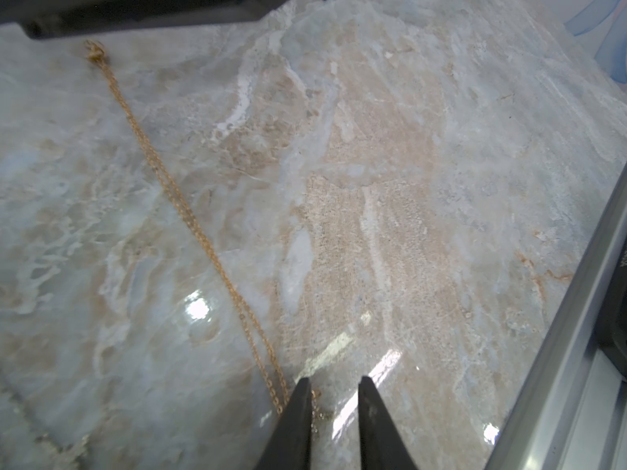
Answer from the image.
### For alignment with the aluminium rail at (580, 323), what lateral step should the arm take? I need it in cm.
right by 16

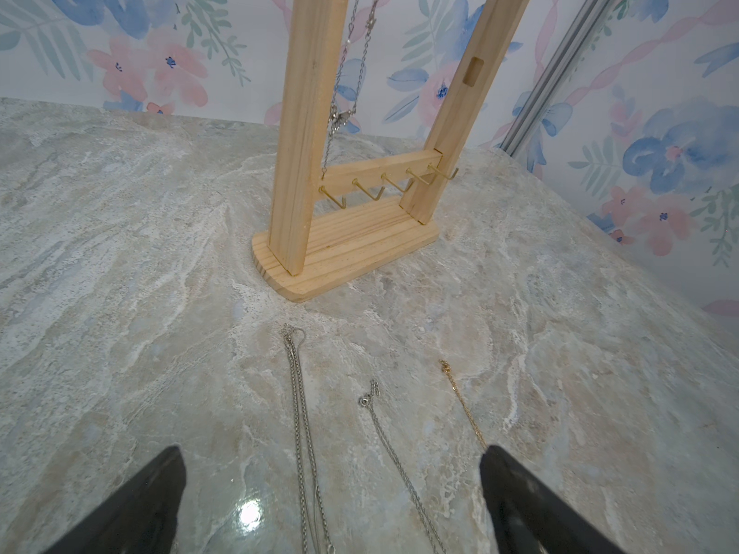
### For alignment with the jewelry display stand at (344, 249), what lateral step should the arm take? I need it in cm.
right by 1

